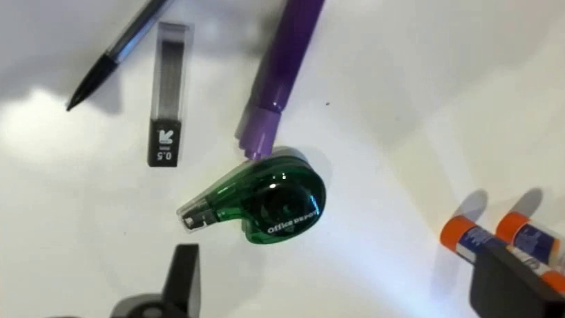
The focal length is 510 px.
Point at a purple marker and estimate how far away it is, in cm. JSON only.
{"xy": [291, 46], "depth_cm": 25.8}
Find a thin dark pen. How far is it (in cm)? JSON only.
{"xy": [135, 32], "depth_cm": 23.1}
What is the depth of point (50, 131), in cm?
23.9
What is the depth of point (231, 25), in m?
0.252
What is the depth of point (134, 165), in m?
0.265
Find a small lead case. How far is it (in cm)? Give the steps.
Pixel: (166, 95)
Endpoints: (162, 167), (173, 23)
Span in the image = sqrt((173 - 162)^2 + (167 - 23)^2) = 144 px
Actual span: about 7.1 cm
Depth = focal length * actual span / span in the image = 510 * 7.1 / 144 = 25.1 cm
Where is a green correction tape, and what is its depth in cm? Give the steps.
Pixel: (280, 198)
Endpoints: (233, 168), (276, 243)
Span in the image = sqrt((276 - 233)^2 + (243 - 168)^2) = 86 px
Actual span: about 5.4 cm
Depth = focal length * actual span / span in the image = 510 * 5.4 / 86 = 32.0 cm
